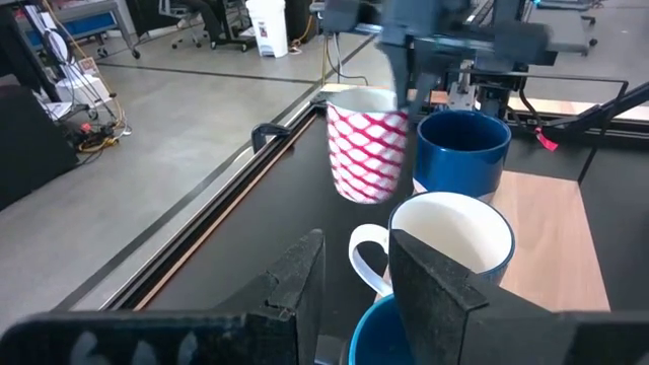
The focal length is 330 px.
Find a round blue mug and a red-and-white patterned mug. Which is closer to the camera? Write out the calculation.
Round blue mug: pixel (462, 136), depth ≈ 43.1 cm
Red-and-white patterned mug: pixel (368, 126), depth ≈ 30.1 cm
Compare the depths: 30.1 < 43.1
Closer: red-and-white patterned mug
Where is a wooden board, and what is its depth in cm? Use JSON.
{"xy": [553, 275], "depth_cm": 30.5}
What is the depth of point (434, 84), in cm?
29.3
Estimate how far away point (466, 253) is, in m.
0.256
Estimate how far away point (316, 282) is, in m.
0.081
